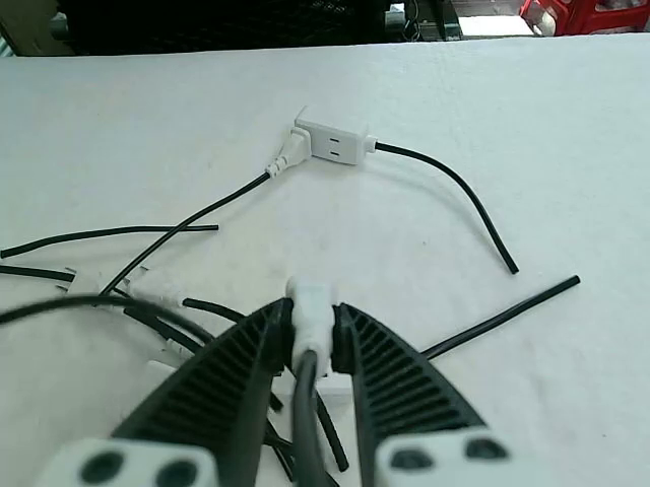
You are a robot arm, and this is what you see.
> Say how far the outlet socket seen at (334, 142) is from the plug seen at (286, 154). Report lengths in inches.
1.2
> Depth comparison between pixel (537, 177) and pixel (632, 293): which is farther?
pixel (537, 177)
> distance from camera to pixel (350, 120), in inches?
11.5
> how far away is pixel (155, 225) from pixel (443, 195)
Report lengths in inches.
7.3
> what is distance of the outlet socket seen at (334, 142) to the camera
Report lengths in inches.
11.5
